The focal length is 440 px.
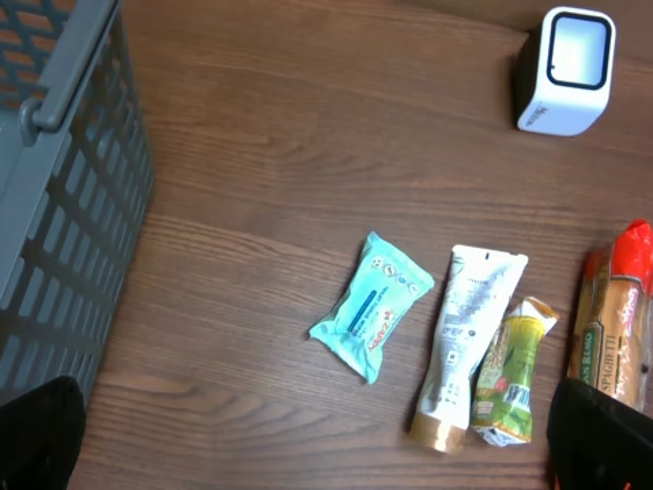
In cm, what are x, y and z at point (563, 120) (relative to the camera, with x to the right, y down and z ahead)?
(28.6, -15.1, 54.3)

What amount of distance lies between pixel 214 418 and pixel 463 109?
463mm

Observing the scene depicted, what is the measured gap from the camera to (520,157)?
0.554 metres

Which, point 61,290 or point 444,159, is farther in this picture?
point 444,159

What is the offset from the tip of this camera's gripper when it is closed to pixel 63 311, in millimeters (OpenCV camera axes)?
(-162, 8, 177)

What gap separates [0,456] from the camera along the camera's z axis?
0.069m

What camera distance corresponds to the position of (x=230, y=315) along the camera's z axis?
17.56 inches

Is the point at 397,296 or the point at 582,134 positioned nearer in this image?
the point at 397,296

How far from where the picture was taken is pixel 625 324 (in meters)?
0.436

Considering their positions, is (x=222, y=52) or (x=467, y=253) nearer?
(x=467, y=253)

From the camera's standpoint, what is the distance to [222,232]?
472mm

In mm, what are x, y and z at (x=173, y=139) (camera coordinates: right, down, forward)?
(-176, -121, 499)

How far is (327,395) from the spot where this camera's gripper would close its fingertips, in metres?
0.358

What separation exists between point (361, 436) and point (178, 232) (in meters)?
0.278

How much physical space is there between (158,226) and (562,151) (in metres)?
0.497

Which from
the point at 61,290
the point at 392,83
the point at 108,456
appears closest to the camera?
the point at 61,290

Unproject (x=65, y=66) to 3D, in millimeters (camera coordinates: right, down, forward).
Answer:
(-120, -83, 198)

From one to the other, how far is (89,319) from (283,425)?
8.04 inches

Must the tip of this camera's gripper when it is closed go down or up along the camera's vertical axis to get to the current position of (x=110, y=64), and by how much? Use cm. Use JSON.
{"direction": "up", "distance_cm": 14.9}

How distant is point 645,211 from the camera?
55.3cm

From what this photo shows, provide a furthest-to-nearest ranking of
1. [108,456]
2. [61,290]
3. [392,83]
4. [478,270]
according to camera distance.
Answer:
1. [392,83]
2. [478,270]
3. [108,456]
4. [61,290]

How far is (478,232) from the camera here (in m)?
0.513

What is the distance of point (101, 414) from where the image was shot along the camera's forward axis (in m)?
0.401

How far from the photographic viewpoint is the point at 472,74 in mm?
587

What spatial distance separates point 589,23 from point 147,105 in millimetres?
522

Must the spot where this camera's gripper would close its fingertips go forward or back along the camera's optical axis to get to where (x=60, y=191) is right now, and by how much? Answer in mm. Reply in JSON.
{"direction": "forward", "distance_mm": 141}

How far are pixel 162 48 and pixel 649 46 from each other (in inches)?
25.49
